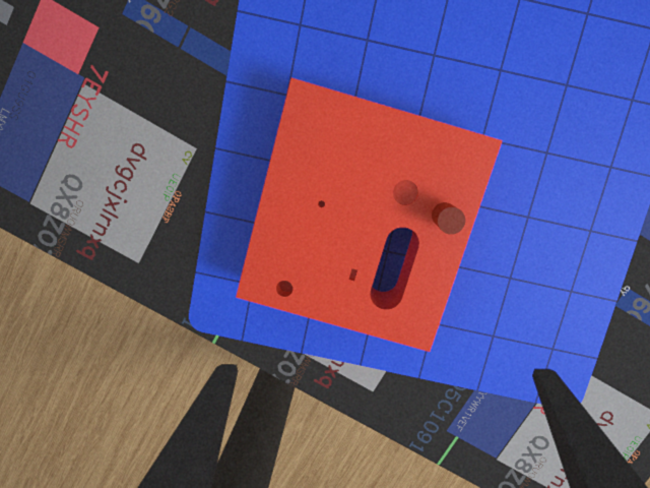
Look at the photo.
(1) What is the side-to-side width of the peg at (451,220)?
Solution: About 1.9 centimetres
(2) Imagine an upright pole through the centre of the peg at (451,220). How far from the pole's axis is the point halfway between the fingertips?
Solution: About 5.7 centimetres
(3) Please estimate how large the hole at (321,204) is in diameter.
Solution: About 0.5 centimetres
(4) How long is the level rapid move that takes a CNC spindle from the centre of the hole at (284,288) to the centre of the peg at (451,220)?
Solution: About 13.3 centimetres
